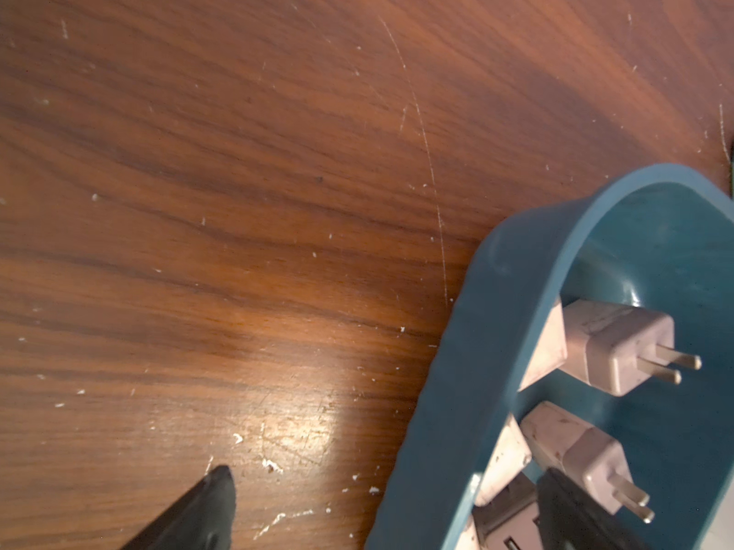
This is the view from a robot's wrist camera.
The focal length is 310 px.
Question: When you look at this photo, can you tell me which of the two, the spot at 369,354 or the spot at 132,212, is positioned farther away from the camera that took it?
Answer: The spot at 369,354

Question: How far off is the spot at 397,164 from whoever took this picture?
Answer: Around 13.6 centimetres

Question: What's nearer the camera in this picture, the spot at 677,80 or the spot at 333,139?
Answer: The spot at 333,139

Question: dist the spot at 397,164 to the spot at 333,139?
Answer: Around 2.9 centimetres

